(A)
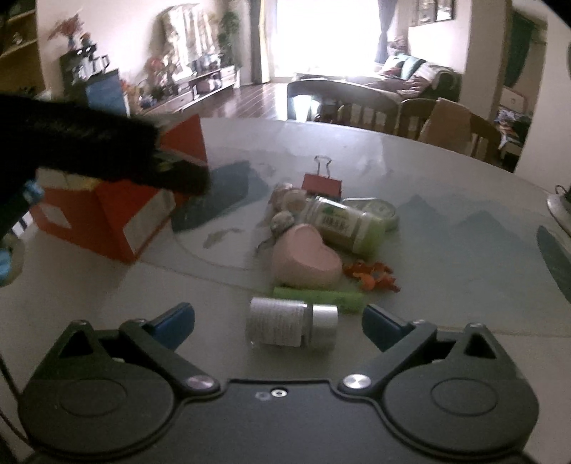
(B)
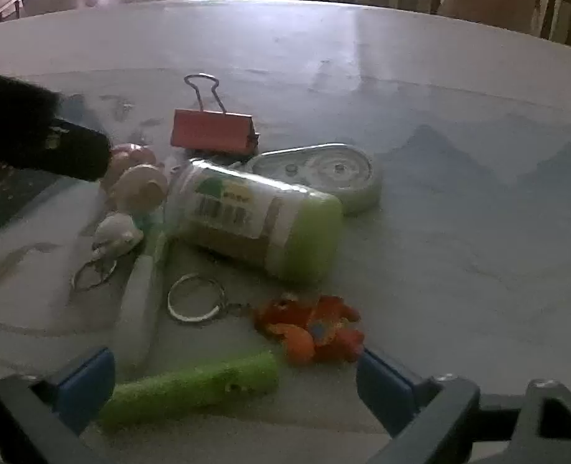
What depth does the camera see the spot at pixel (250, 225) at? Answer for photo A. ~0.32 metres
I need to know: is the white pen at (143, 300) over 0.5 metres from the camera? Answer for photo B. no
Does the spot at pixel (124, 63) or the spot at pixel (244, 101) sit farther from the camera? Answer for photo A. the spot at pixel (244, 101)
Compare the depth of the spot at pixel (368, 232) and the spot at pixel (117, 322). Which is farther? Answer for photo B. the spot at pixel (368, 232)
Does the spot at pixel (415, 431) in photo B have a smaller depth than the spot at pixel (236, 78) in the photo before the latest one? yes
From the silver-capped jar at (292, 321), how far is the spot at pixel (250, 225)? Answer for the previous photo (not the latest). ~0.16 metres
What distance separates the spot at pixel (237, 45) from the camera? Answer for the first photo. ~3.66 metres
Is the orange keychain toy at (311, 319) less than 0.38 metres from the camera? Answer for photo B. yes
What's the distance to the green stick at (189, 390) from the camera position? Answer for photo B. ~0.18 metres
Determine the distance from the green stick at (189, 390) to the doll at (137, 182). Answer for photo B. ~0.11 metres
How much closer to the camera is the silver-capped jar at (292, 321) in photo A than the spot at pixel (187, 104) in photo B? 0.16 metres
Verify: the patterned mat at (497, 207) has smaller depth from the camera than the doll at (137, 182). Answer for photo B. no
